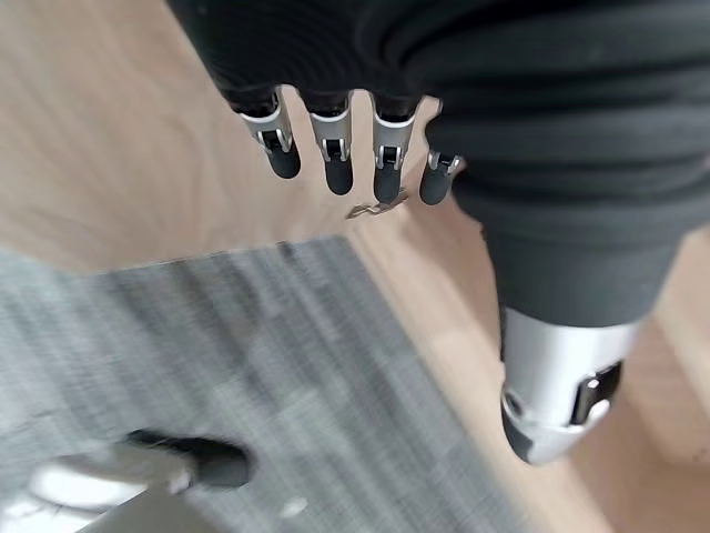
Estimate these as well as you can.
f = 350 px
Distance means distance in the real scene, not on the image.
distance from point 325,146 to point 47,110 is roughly 17 centimetres
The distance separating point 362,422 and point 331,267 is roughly 30 centimetres.
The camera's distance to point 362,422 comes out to 65 centimetres.
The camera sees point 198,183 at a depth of 33 centimetres.
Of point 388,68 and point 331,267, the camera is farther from point 331,267.
